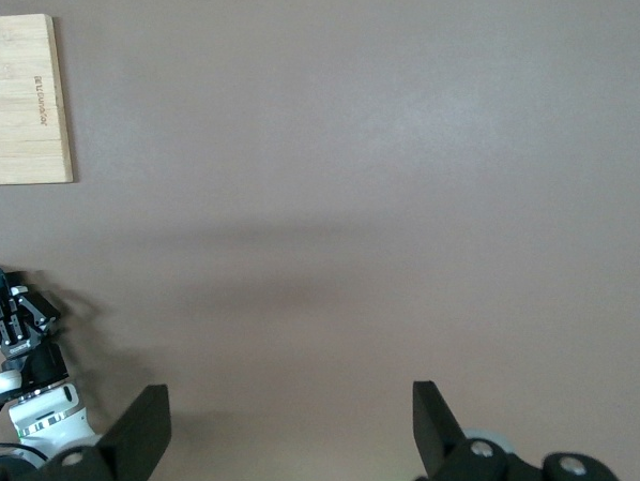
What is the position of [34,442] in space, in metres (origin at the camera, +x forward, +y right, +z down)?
(0.524, -0.363, 0.257)

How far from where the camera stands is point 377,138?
579 millimetres

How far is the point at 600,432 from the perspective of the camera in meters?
0.627

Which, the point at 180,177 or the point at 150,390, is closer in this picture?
the point at 150,390

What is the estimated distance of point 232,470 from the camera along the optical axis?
0.704 metres

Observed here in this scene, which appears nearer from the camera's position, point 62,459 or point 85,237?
point 62,459

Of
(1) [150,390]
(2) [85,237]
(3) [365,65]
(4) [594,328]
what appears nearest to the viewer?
(1) [150,390]

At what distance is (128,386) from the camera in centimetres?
69.1

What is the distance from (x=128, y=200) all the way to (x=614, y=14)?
0.715m

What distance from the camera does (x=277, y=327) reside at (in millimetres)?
646

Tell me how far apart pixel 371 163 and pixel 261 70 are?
0.202m

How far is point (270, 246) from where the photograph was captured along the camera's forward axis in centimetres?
62.3

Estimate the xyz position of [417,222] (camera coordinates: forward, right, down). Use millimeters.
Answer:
(595, 141, -26)

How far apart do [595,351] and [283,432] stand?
49.6cm

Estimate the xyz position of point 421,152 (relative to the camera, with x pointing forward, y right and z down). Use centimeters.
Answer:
(57.7, 14.1, -12.3)

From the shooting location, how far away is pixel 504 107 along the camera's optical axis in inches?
21.89

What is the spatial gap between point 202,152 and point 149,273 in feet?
0.688

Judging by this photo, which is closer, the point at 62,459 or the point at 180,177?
the point at 62,459

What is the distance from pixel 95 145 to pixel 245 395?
455 mm

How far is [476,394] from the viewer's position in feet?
2.085

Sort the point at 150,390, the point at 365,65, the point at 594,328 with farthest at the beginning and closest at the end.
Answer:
the point at 594,328 > the point at 365,65 > the point at 150,390

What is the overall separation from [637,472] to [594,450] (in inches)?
2.81

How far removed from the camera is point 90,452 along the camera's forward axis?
105mm
